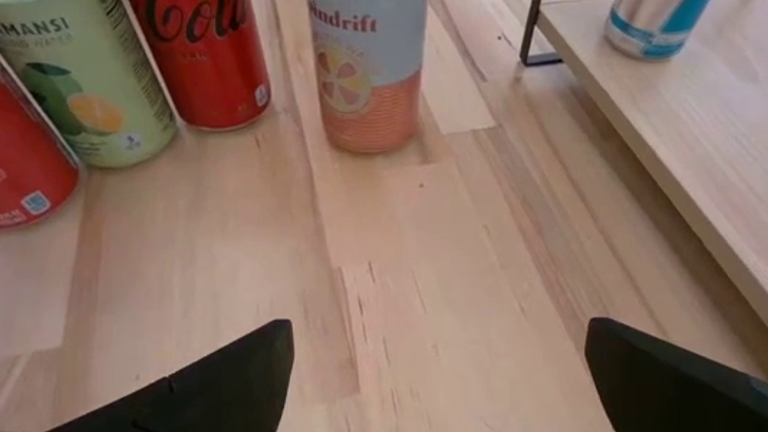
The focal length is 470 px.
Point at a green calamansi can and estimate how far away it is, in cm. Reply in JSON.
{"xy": [65, 38], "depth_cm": 22.4}
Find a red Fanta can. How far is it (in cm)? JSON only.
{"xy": [10, 165], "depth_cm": 23.8}
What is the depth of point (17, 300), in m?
0.243
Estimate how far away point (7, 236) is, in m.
0.265
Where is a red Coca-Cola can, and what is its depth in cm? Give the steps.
Location: (198, 27)
Edge pixels: (160, 66), (260, 41)
Size in the image = sqrt((260 - 160)**2 + (66 - 41)**2) = 103 px
Physical size ~ 6.1 cm
Depth = focal length * physical size / size in the image = 470 * 6.1 / 103 = 27.8 cm
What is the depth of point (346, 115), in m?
0.283
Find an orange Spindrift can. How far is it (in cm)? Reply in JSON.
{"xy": [368, 27], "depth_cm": 23.6}
